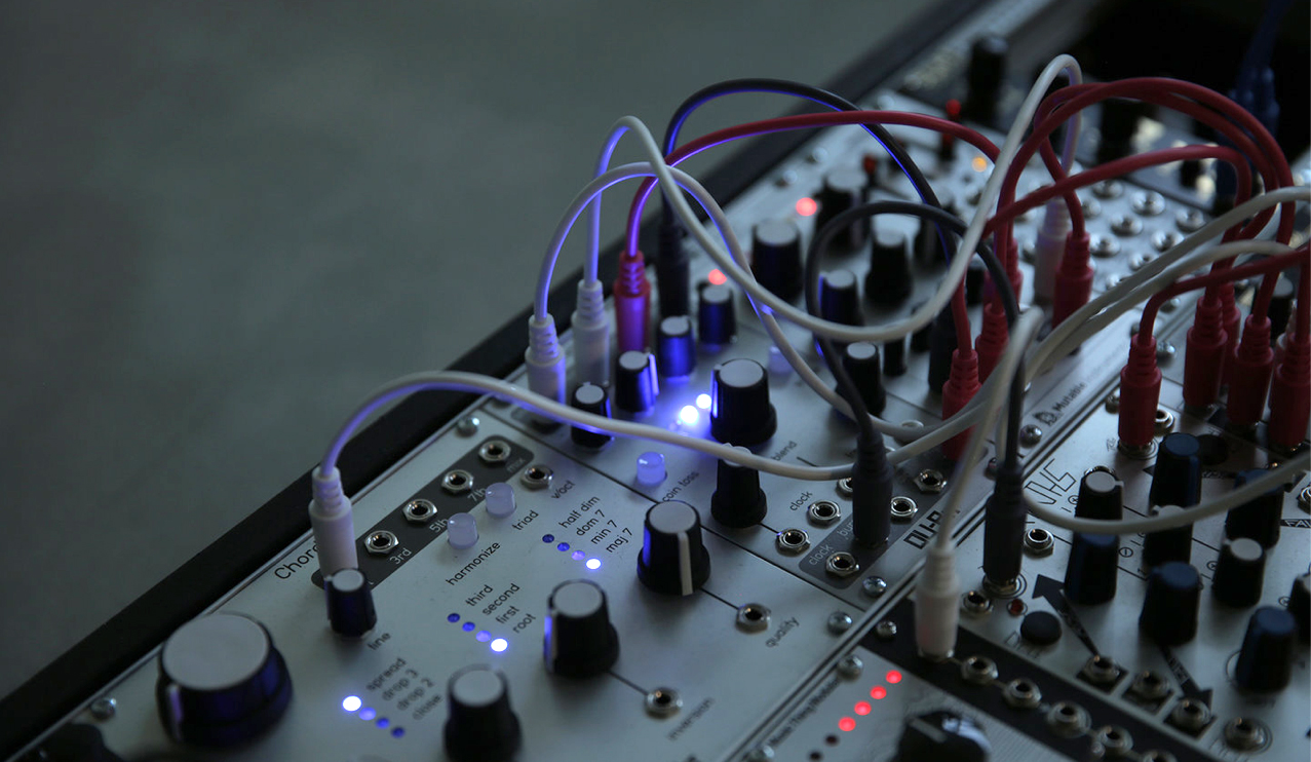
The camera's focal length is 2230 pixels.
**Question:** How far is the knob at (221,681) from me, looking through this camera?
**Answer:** It's about 421 millimeters away.

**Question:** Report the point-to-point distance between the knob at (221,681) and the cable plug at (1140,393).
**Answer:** That's roughly 201 millimeters.

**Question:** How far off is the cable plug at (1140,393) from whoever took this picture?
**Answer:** Around 477 millimeters.

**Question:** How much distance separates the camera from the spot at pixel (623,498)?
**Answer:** The depth is 480 millimeters.

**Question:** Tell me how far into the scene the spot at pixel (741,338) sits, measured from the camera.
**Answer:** 529 millimeters or so.

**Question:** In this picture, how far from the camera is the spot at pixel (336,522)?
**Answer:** About 448 millimeters.

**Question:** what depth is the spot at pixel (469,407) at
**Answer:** The depth is 507 millimeters.

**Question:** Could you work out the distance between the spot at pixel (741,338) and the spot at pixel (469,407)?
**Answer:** Straight line: 68 millimeters.

